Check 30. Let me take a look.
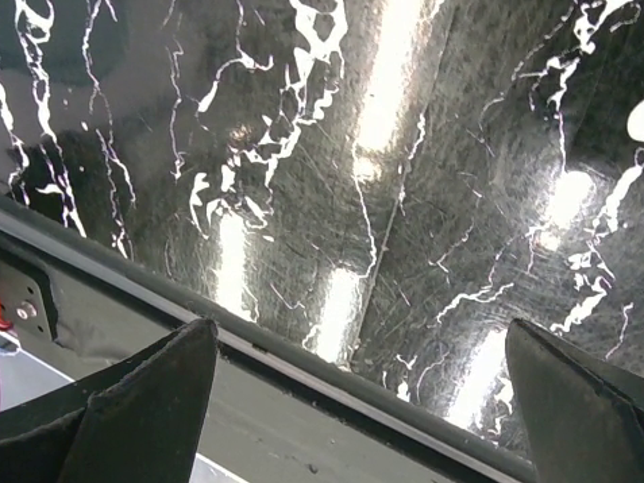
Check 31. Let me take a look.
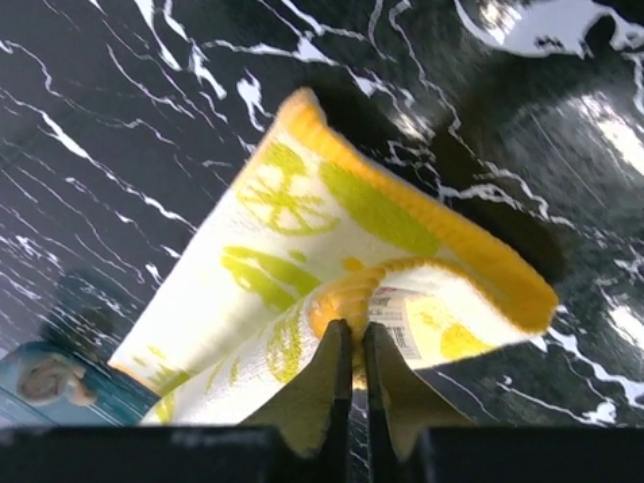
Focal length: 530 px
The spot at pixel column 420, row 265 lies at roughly 17.5 cm from the camera.
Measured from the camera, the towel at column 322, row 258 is 23.2 cm away.
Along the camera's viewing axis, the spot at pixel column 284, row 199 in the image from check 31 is 21.4 cm out.
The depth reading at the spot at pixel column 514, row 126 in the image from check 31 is 14.6 cm.
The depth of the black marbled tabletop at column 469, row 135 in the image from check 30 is 19.6 cm.
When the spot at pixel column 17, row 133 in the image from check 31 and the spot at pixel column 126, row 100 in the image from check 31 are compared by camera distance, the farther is the spot at pixel column 17, row 133 in the image from check 31.
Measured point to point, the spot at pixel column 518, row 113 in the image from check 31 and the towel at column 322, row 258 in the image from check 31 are 11.2 cm apart.
